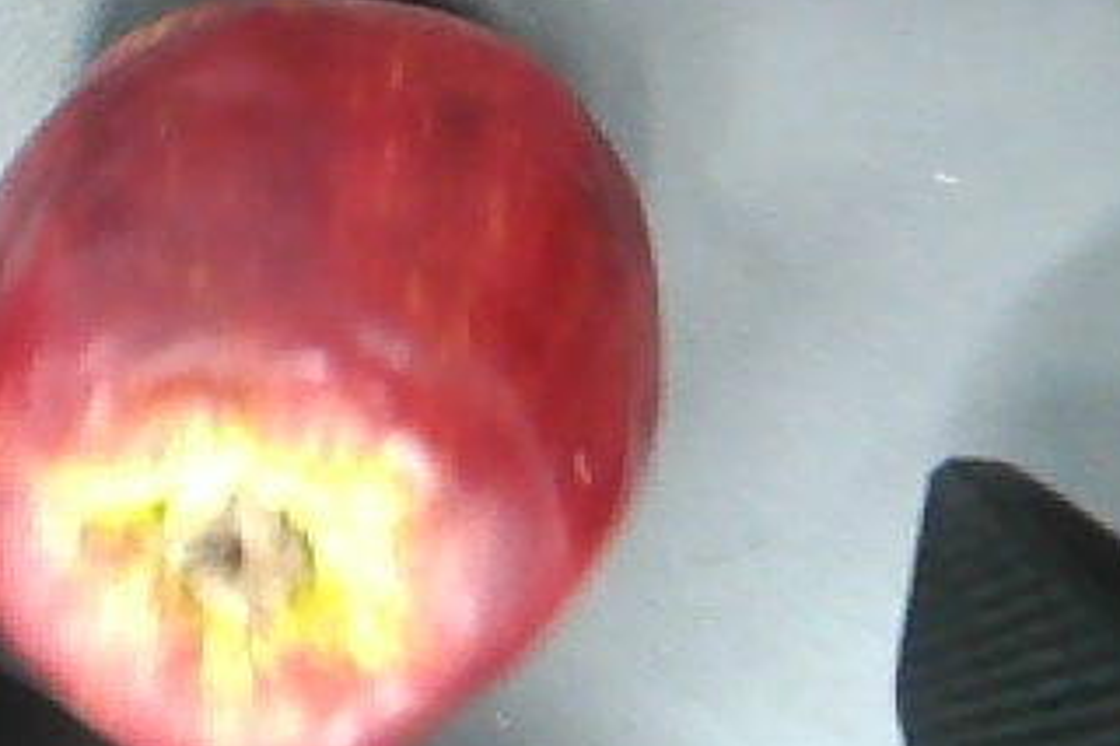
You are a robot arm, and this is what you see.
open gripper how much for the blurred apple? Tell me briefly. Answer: 7.1 centimeters, roughly.
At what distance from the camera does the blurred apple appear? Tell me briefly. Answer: 15.5 centimeters, roughly.
